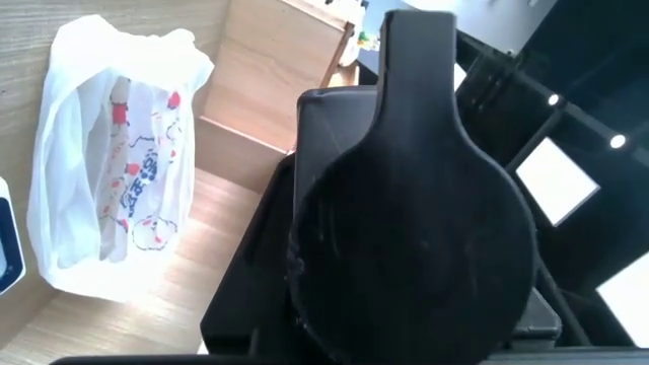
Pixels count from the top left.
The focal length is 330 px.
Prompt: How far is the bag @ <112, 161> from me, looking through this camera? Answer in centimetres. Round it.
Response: Close to 46 cm.

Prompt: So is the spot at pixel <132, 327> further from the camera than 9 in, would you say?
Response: yes

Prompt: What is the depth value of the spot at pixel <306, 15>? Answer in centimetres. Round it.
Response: 70 cm from the camera.

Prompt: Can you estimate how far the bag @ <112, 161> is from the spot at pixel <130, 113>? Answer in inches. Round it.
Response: Best guess: 3 in.

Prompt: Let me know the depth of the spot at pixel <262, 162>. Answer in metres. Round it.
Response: Around 0.85 m.

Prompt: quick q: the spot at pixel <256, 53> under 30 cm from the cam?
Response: no

